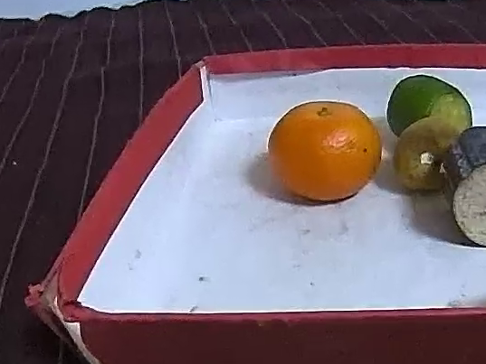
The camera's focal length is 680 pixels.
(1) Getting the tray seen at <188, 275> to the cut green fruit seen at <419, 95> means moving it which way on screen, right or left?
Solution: right
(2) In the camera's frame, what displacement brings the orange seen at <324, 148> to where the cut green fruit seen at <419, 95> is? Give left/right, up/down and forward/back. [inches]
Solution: right 1.6, then up 1.1, then forward 1.0
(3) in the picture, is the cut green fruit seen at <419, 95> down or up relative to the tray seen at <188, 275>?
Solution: up
